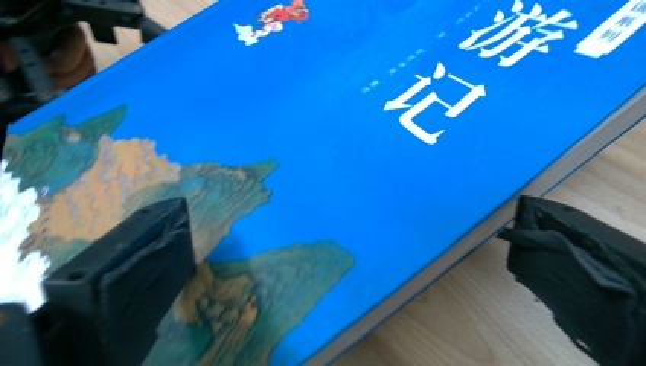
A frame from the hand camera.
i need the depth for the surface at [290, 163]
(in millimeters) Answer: 111mm
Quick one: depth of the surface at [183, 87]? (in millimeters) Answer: 171mm
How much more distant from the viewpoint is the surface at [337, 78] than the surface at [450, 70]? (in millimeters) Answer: 21mm
